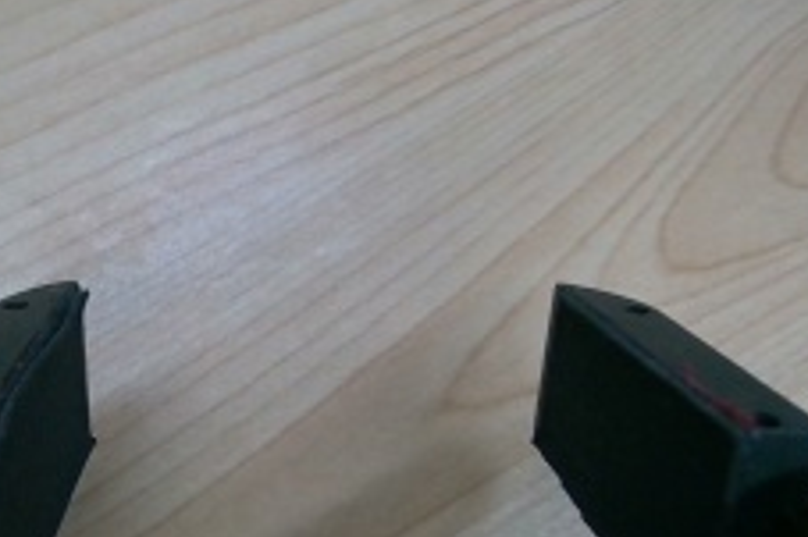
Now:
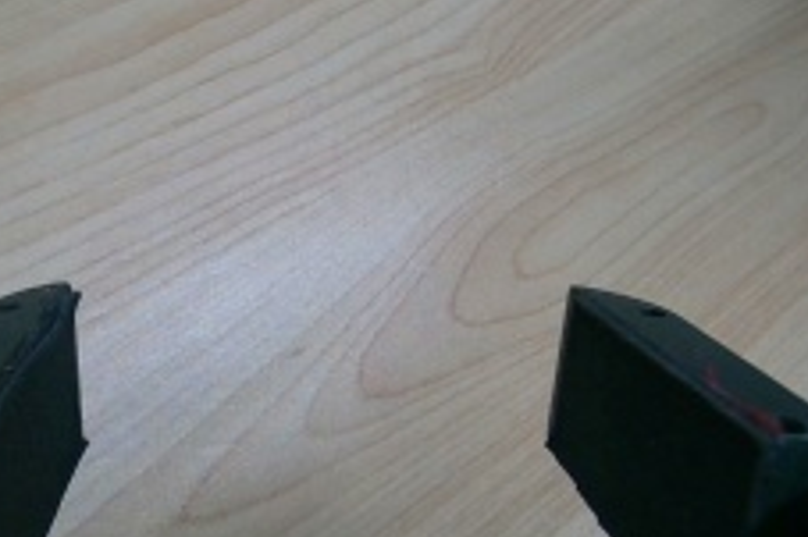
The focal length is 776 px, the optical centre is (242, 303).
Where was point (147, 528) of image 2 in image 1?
[403, 411]
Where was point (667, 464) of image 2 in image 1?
on the gripper
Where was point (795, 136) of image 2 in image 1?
out of view
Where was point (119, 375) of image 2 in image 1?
[359, 218]
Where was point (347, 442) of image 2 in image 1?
hidden
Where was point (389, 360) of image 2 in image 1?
[697, 225]
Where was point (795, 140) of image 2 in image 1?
out of view
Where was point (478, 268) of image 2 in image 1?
out of view
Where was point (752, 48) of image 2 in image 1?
out of view
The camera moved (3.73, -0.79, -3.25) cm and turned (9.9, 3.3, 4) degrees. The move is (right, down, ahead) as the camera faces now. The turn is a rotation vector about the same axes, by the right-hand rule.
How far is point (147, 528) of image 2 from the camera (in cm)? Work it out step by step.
Match in image 1: (403, 411)
Lens distortion: small
With the camera's turn undone = (403, 411) rotated by (-9.9, -3.3, -4) degrees = (374, 540)
Shift in x = 374 − 147 = 227 px
Pixels from centre = 374 − 242 = 132 px
Depth = (focal length × move right − pixels from centre × move ahead) ÷ shift = (776 × 3.73 − 132 × (-3.25)) ÷ 227 = (2894.48 − (-429)) ÷ 227 = 3323.48 ÷ 227 = 14.6 cm
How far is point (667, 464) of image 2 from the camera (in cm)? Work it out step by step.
Match in image 1: it moves with the camera, so can't triangulate
Depth by eye ≈ 7.1 cm
